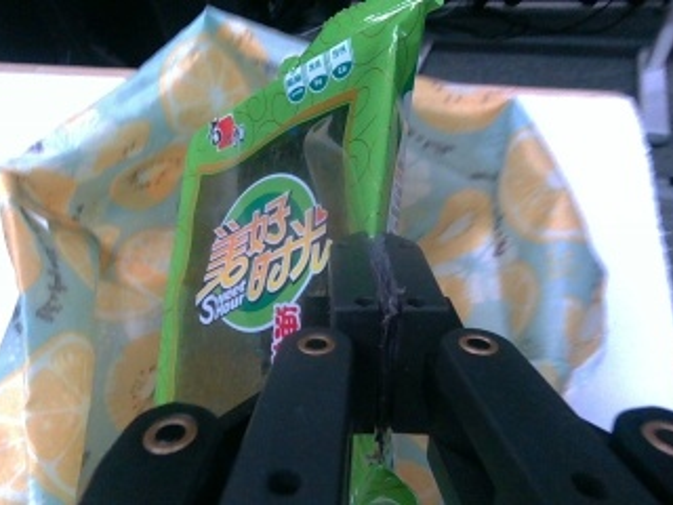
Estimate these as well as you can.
Would you say the point at (x=535, y=68) lies more than 50 inches from where the camera is? Return a boolean.
True
Which has the larger depth value, the point at (x=577, y=78) or the green snack packet seen at (x=287, y=226)?
The point at (x=577, y=78)
How much farther from the camera is the point at (x=194, y=72) than the point at (x=369, y=177)?
~3.3 inches
Depth estimate for the point at (x=144, y=310), please.
~8.5 inches
